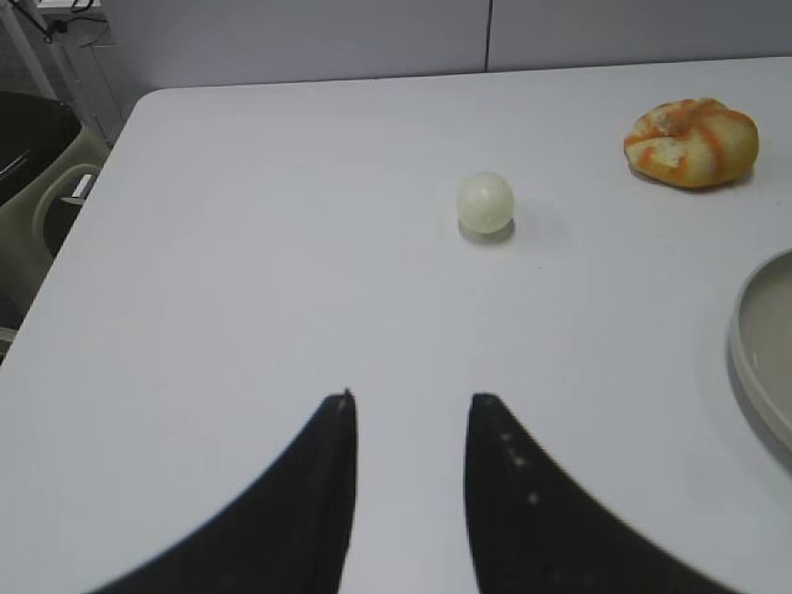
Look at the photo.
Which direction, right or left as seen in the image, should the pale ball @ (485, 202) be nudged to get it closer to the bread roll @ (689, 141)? right
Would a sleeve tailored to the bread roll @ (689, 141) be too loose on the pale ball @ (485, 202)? yes
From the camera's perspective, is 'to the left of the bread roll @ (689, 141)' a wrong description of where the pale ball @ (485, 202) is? no
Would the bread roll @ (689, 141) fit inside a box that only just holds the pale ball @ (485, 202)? no
